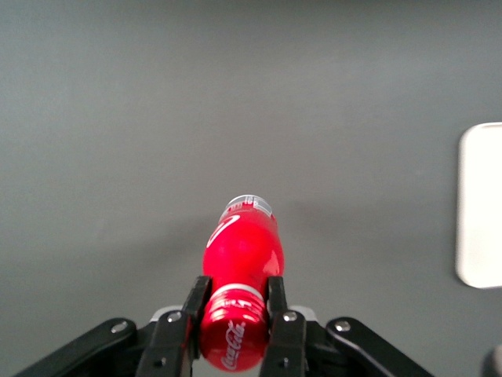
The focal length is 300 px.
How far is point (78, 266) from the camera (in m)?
0.414
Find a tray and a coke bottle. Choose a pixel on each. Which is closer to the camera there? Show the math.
Tray: at (480, 203), depth ≈ 46.2 cm
Coke bottle: at (239, 259), depth ≈ 15.4 cm
Compare the depths: 15.4 < 46.2
Closer: coke bottle
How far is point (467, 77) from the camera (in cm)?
43.6
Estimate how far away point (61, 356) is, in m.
0.091
